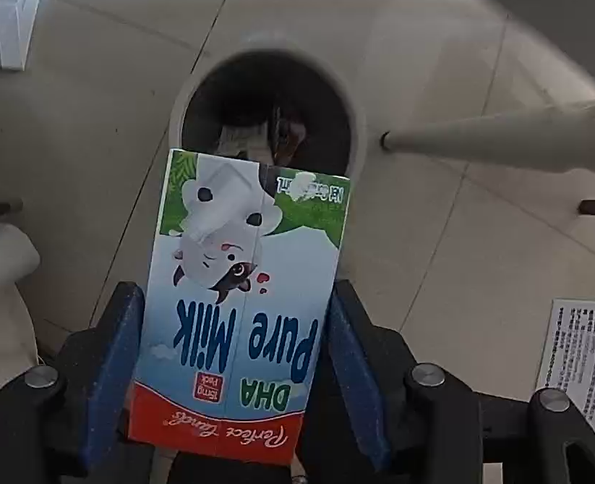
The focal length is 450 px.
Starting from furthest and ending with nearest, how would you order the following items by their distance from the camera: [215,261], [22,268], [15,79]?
1. [15,79]
2. [22,268]
3. [215,261]

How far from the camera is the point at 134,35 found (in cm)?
70.3

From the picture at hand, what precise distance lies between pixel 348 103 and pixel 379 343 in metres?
0.493

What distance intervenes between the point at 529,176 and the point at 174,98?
0.807m

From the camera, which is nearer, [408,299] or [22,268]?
[22,268]

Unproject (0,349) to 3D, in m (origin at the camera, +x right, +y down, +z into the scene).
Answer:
(-0.421, 0.174, 0.530)

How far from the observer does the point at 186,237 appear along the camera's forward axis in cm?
10.9

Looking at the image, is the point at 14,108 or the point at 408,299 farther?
the point at 408,299

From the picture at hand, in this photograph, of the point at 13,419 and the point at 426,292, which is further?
the point at 426,292

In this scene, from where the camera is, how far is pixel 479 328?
0.974 metres

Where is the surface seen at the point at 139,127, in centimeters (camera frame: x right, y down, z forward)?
(-28.0, -20.1, 73.6)

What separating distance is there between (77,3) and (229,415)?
0.830 metres

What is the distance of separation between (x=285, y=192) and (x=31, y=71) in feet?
2.609

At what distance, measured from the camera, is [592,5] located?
0.123 metres

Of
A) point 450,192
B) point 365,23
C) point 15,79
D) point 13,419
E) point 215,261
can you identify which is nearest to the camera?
point 13,419

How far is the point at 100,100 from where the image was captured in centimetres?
71.1

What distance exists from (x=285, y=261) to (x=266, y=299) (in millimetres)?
11

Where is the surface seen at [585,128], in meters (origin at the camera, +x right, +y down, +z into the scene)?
(0.280, -0.094, 0.351)

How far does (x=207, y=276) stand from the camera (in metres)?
0.110

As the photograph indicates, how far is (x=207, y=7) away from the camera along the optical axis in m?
0.724

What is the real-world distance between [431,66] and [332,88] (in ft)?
1.337

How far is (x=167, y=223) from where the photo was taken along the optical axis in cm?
10.9

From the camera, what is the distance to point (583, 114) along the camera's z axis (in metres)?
0.361
